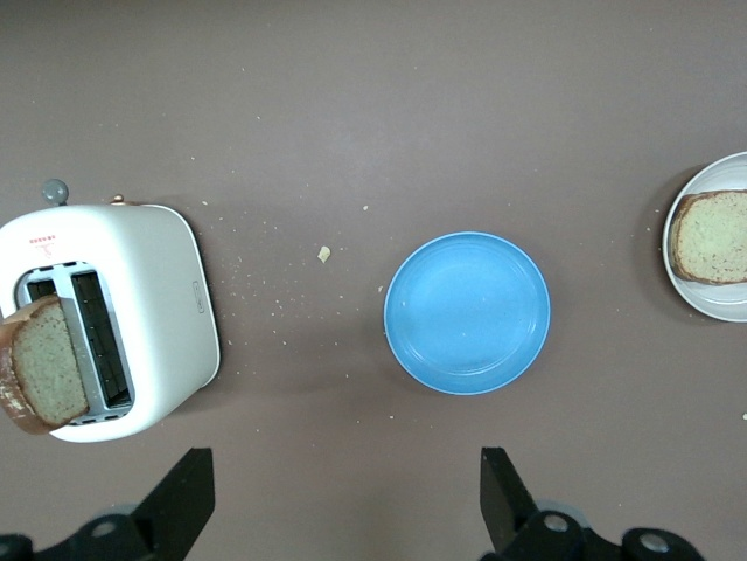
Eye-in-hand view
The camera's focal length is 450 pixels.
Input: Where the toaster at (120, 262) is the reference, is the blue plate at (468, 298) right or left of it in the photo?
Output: right
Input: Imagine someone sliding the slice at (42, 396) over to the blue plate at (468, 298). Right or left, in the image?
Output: right
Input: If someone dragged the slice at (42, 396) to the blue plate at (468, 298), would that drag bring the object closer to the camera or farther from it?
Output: farther
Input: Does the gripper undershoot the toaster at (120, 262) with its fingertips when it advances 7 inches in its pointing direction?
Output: yep
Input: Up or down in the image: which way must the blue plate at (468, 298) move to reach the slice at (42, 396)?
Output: down
